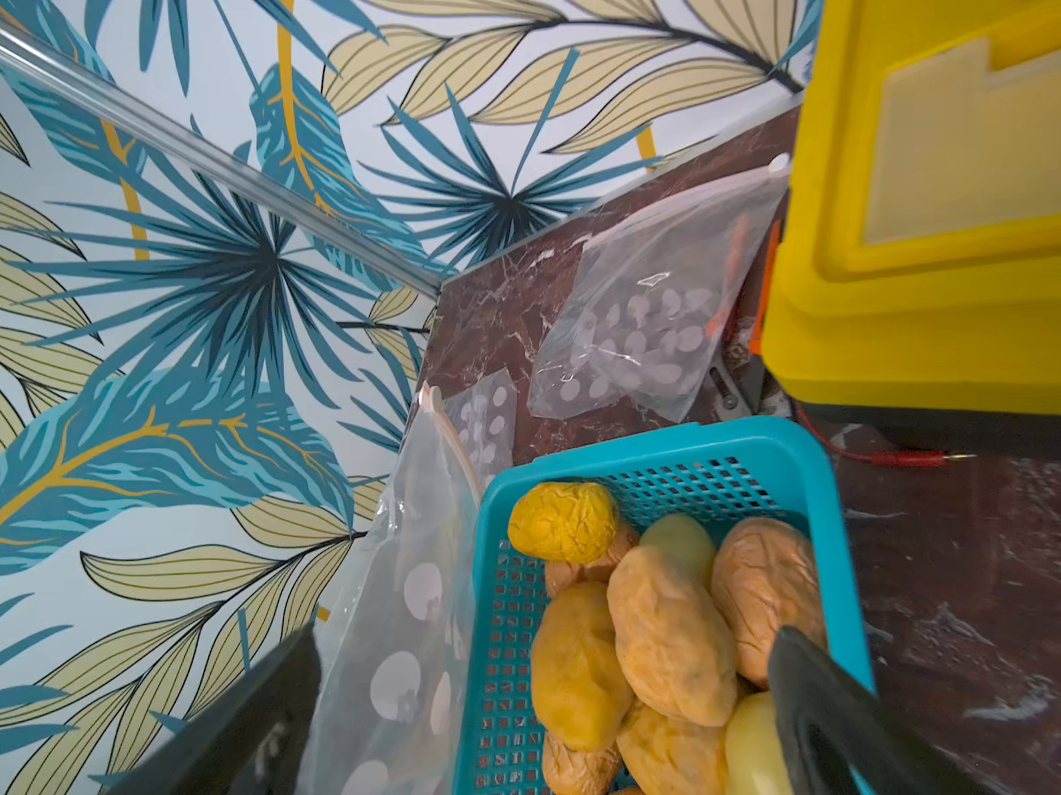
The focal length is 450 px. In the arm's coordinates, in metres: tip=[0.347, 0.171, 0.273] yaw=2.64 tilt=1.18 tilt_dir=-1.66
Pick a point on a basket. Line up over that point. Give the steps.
Basket: pixel (727, 472)
Spot straight below the gripper: (862, 676)
Offset right in the picture ≈ -0.024 m
Offset up in the picture ≈ 0.098 m
Picture right, in the arm's axes = (cos(yaw), sin(yaw)) = (cos(2.64), sin(2.64)) = (-0.877, 0.481)
Picture up, in the arm's axes = (-sin(yaw), cos(yaw)) = (-0.481, -0.877)
Move = offset right × picture right + offset up × picture up = -0.024 × (-0.877, 0.481) + 0.098 × (-0.481, -0.877) = (-0.026, -0.097) m
Target = tip + move = (0.347, 0.171) + (-0.026, -0.097) = (0.321, 0.074) m
Length of the move = √((-0.026)² + (-0.097)²) = 0.100 m
Lined up already (within 0.02 m)? 0.100 ≥ 0.02, so no
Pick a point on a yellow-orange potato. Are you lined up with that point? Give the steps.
Yellow-orange potato: pixel (767, 594)
Spot straight below the gripper: (862, 676)
Offset right in the picture ≈ -0.022 m
Offset up in the picture ≈ 0.036 m
Picture right, in the arm's axes = (cos(yaw), sin(yaw)) = (cos(2.64), sin(2.64)) = (-0.877, 0.481)
Picture up, in the arm's axes = (-sin(yaw), cos(yaw)) = (-0.481, -0.877)
Move = offset right × picture right + offset up × picture up = -0.022 × (-0.877, 0.481) + 0.036 × (-0.481, -0.877) = (0.002, -0.042) m
Target = tip + move = (0.347, 0.171) + (0.002, -0.042) = (0.349, 0.129) m
Length of the move = √(0.002² + (-0.042)²) = 0.042 m
Lined up (within 0.02 m)? 0.042 ≥ 0.02, so no
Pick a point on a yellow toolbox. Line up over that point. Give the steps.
Yellow toolbox: pixel (984, 273)
Spot straight below the gripper: (862, 676)
Offset right in the picture ≈ 0.101 m
Offset up in the picture ≈ 0.087 m
Picture right, in the arm's axes = (cos(yaw), sin(yaw)) = (cos(2.64), sin(2.64)) = (-0.877, 0.481)
Picture up, in the arm's axes = (-sin(yaw), cos(yaw)) = (-0.481, -0.877)
Move = offset right × picture right + offset up × picture up = 0.101 × (-0.877, 0.481) + 0.087 × (-0.481, -0.877) = (-0.130, -0.028) m
Target = tip + move = (0.347, 0.171) + (-0.130, -0.028) = (0.217, 0.143) m
Length of the move = √((-0.130)² + (-0.028)²) = 0.133 m
Lined up already (within 0.02 m)? 0.133 ≥ 0.02, so no
